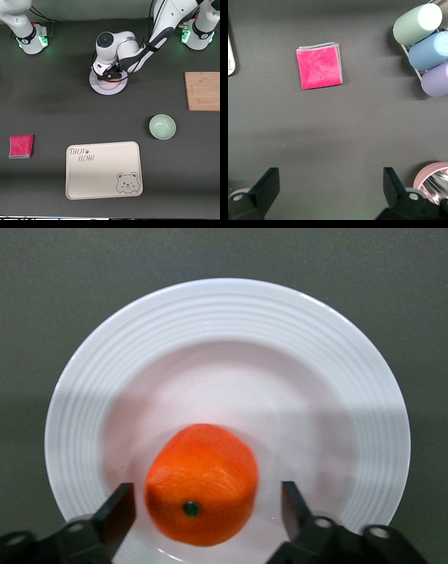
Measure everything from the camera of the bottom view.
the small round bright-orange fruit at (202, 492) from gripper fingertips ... 3.3cm
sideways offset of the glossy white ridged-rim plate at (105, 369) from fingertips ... left: 5.9cm
